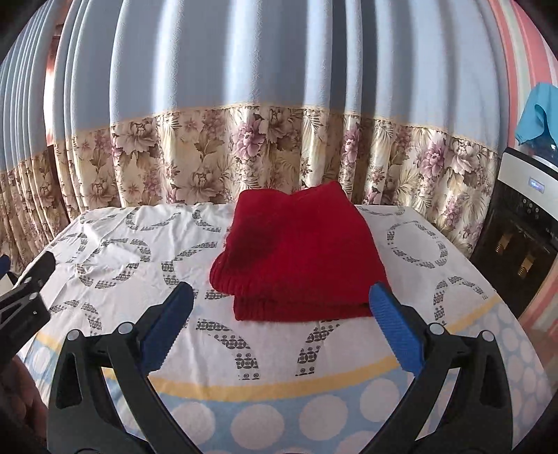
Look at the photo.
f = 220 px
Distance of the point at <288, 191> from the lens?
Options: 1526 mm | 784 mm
784 mm
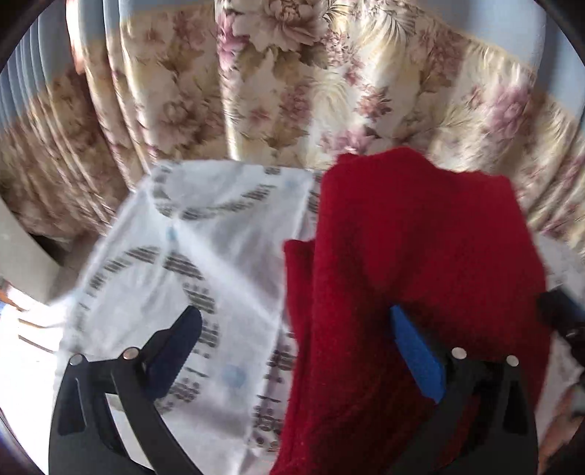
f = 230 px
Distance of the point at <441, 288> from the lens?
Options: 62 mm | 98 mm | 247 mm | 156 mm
98 mm
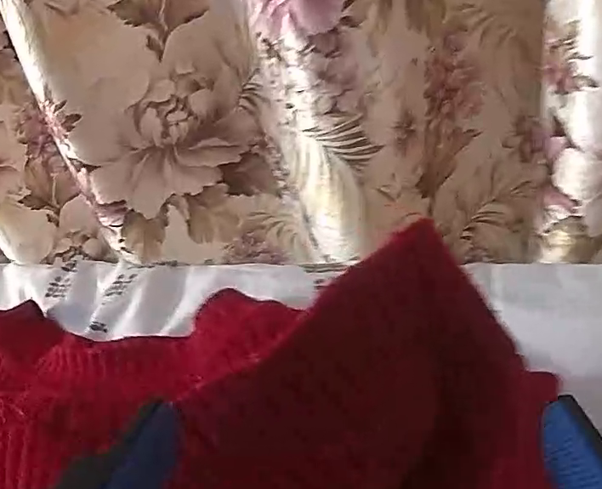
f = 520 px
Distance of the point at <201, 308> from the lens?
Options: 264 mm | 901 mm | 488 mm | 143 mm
264 mm
